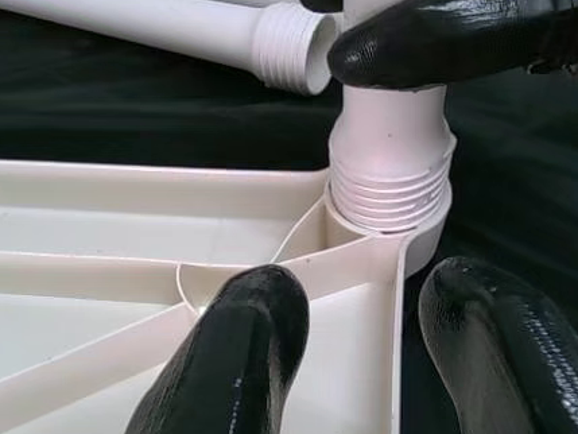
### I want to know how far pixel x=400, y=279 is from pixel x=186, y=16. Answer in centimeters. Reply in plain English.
roughly 18.5 centimeters

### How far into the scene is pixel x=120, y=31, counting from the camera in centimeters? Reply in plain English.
Approximately 31.3 centimeters.

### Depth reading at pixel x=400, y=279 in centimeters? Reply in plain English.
About 19.5 centimeters from the camera.

